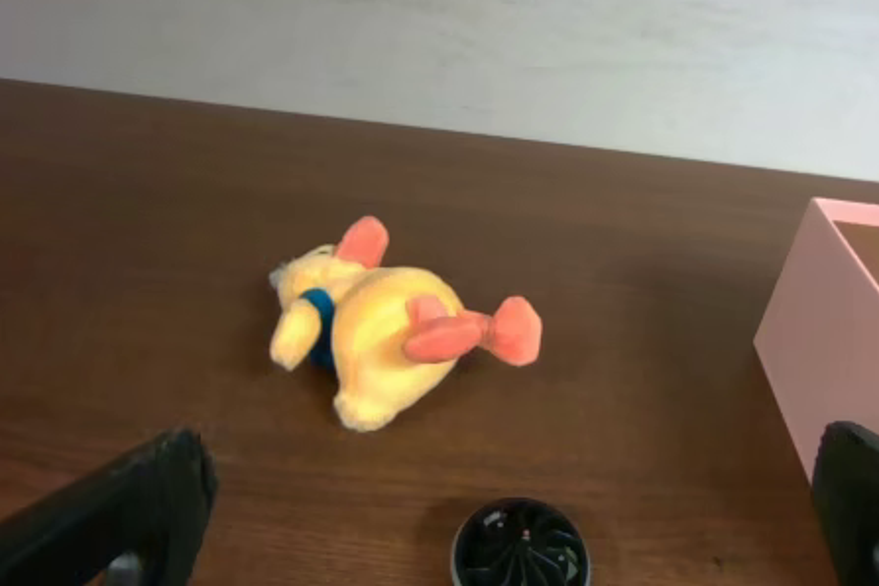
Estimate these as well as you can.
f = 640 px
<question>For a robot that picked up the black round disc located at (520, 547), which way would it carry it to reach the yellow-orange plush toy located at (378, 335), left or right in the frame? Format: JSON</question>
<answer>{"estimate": "left"}</answer>
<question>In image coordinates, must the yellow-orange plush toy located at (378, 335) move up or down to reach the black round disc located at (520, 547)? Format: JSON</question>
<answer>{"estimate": "down"}</answer>
